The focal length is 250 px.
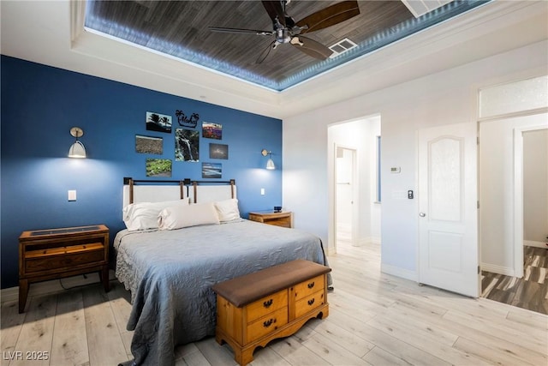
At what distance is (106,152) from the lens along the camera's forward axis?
329cm

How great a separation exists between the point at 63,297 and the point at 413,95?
197 inches

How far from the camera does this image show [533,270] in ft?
12.1

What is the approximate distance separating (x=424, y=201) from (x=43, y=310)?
4500mm

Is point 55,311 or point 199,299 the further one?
point 55,311

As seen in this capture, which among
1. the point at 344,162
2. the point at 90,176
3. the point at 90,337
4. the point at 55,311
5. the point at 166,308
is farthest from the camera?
the point at 344,162

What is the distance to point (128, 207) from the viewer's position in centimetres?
330

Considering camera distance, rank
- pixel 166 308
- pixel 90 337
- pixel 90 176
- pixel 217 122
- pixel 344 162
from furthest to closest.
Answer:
pixel 344 162 → pixel 217 122 → pixel 90 176 → pixel 90 337 → pixel 166 308

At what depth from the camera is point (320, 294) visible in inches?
93.5

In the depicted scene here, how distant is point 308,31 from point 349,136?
322 centimetres

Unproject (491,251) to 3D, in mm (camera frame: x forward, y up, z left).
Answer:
(3645, -1014, -3215)

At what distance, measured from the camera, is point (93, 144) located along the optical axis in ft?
10.5

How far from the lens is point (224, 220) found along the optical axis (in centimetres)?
389

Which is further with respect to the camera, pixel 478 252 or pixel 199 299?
pixel 478 252

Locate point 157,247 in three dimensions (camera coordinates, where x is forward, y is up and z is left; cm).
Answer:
(235, -61, 112)

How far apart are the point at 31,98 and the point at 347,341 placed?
165 inches

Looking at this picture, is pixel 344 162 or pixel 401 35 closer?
pixel 401 35

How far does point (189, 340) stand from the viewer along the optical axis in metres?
1.98

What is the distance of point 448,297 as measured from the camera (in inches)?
113

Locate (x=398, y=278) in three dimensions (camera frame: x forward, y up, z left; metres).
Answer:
(3.43, -1.33, -1.74)

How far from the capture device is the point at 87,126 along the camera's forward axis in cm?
316

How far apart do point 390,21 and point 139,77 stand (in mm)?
3102

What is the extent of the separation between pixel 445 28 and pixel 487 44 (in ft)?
1.52
